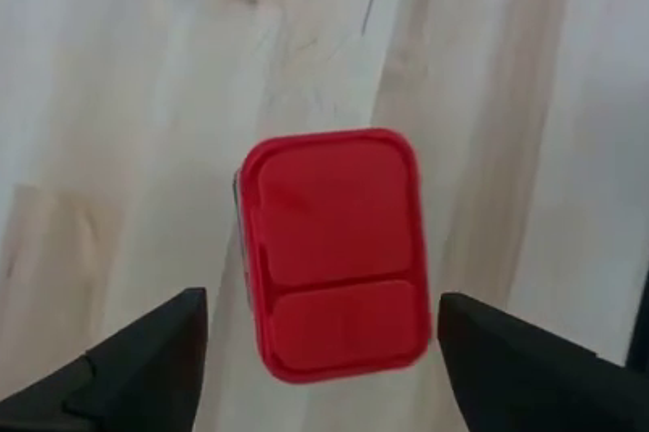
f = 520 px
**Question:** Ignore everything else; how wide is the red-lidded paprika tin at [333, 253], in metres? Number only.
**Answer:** 0.047

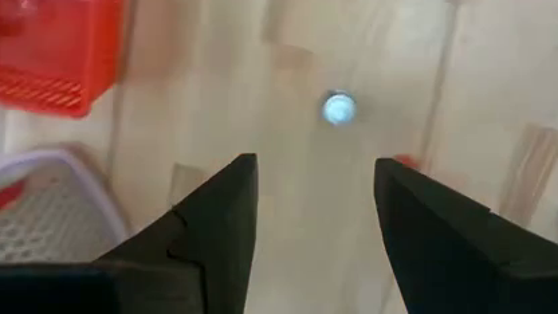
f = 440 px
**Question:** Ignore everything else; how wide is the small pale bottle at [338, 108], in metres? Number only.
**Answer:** 0.021

